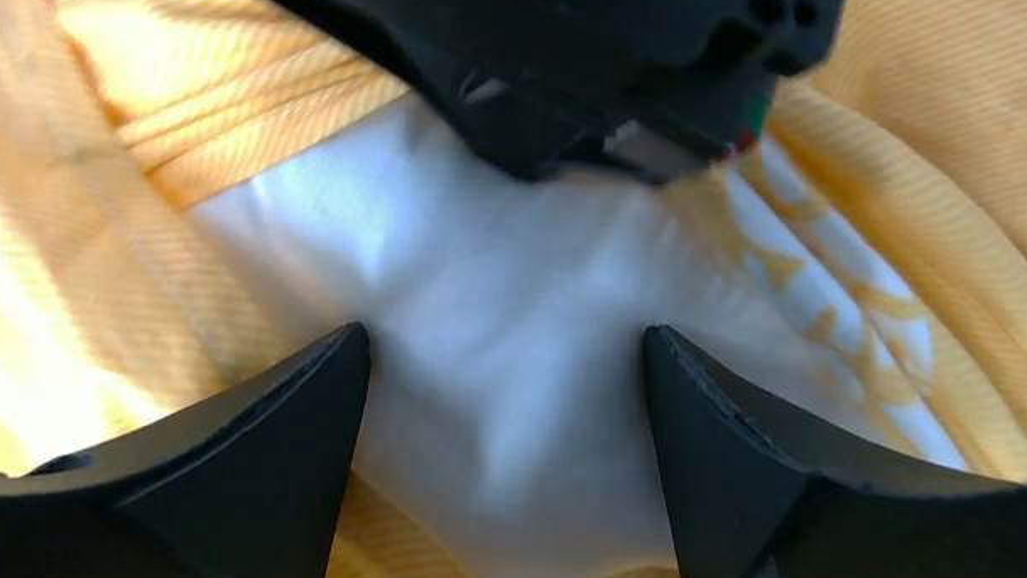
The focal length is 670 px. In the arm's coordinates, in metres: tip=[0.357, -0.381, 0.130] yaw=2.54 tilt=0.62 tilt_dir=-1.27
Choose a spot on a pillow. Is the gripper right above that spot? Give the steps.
Pillow: at (514, 301)
Spot straight below the gripper: (506, 334)
Error right in the image ≈ -0.001 m
Error up in the image ≈ 0.007 m
Image right, in the arm's axes = (cos(yaw), sin(yaw)) = (cos(2.54), sin(2.54)) = (-0.824, 0.566)
Image up, in the arm's axes = (-sin(yaw), cos(yaw)) = (-0.566, -0.824)
Move = error right * image right + error up * image up = -0.001 * (-0.824, 0.566) + 0.007 * (-0.566, -0.824) = (-0.003, -0.006) m
New position = tip + move = (0.357, -0.381) + (-0.003, -0.006) = (0.354, -0.387) m
Distance to move = sqrt((-0.003)^2 + (-0.006)^2) = 0.007 m
Lined up (within 0.02 m)? 0.007 < 0.02, so yes
